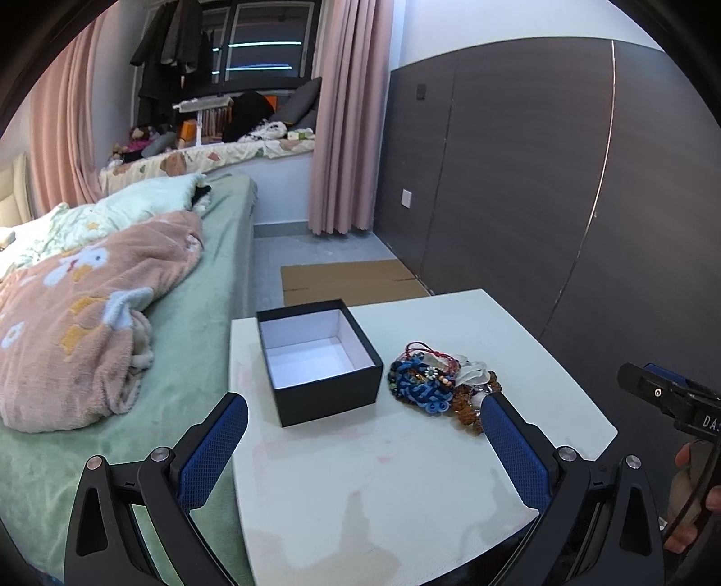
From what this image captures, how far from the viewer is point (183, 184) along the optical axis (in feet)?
2.282

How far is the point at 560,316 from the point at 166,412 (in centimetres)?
88.1

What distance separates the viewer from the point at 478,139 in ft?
2.685

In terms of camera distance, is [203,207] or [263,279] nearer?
[203,207]

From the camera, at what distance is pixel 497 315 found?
431 mm

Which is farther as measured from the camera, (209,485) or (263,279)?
(263,279)

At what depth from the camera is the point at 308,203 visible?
66.92 inches

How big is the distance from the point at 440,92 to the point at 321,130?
0.702 meters

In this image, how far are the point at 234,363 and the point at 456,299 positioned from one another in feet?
1.193

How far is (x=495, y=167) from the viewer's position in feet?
2.580

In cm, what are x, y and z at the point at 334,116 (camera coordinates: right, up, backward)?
(-15.8, 110.6, -126.4)

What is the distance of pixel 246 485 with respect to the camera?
18.9 cm

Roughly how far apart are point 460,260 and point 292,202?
1.156 metres

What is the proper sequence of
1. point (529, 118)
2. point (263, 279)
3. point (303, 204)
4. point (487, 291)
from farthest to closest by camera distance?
point (303, 204), point (263, 279), point (487, 291), point (529, 118)

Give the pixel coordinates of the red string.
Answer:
(424,348)

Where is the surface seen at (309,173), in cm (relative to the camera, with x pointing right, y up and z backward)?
(-33.2, 88.6, -157.6)

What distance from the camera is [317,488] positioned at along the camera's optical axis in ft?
0.655

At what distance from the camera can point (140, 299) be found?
0.308m
